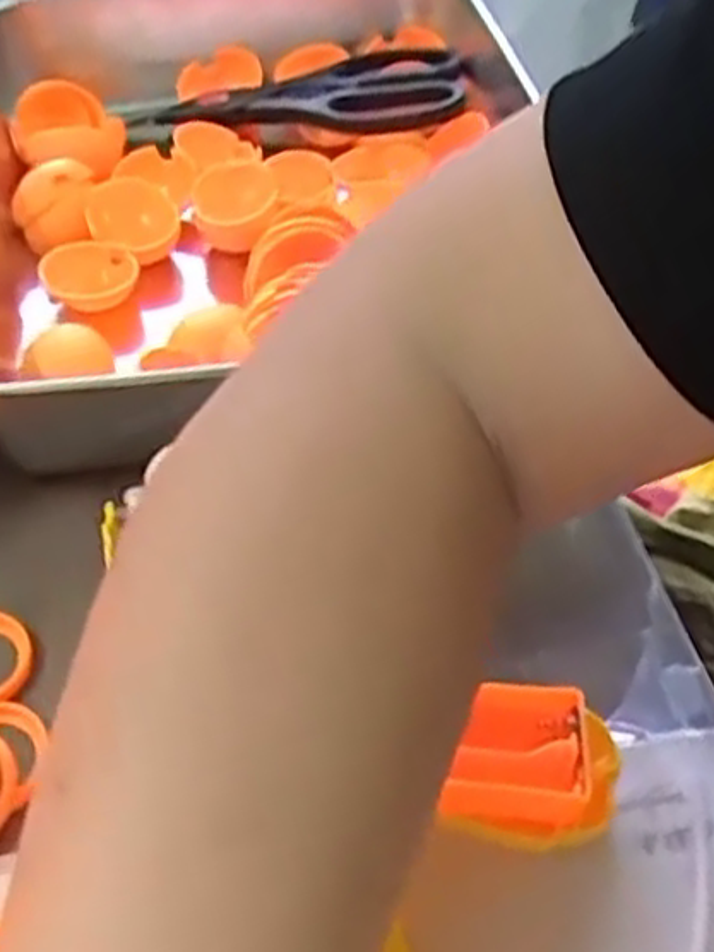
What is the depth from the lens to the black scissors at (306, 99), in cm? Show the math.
Opposite edges: (113, 108), (468, 97)
Physical size across the line of sight ≈ 17.0 cm
Size in pixels = √((468 - 113)² + (108 - 97)²) = 355 px
Focal length ≈ 1110 px
Distance = focal length · physical size / size in pixels = 1110 · 17.0 / 355 = 53.2 cm
